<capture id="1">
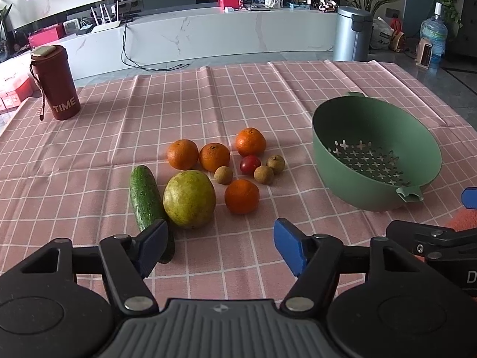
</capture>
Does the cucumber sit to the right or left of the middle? left
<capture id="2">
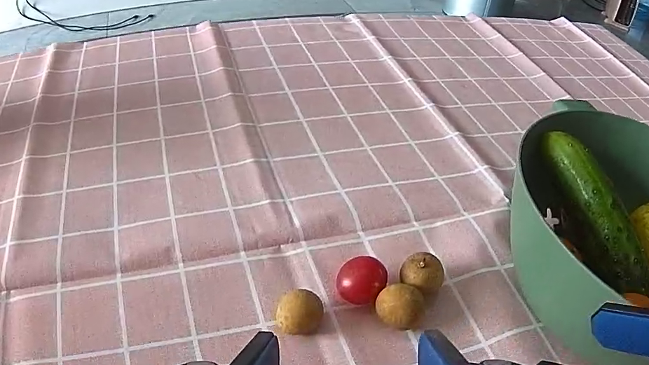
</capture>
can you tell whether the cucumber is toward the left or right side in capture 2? right
